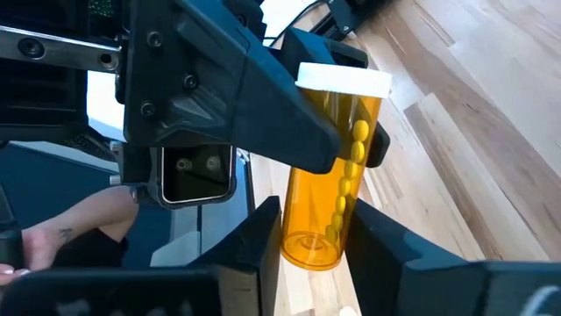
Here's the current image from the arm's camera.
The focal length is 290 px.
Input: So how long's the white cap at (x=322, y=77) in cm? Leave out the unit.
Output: 3
